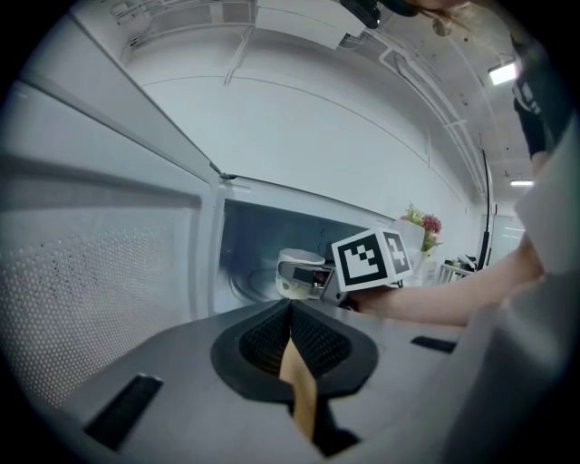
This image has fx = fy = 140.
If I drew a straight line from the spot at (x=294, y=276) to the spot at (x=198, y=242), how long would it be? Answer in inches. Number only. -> 5.9
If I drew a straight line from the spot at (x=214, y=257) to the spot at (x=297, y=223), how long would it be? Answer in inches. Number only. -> 13.1
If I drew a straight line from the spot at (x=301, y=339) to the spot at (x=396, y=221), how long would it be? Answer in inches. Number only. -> 11.2
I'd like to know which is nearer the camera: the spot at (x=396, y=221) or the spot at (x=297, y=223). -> spot at (x=396, y=221)
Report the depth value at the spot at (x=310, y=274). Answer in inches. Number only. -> 7.8
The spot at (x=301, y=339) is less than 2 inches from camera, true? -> no
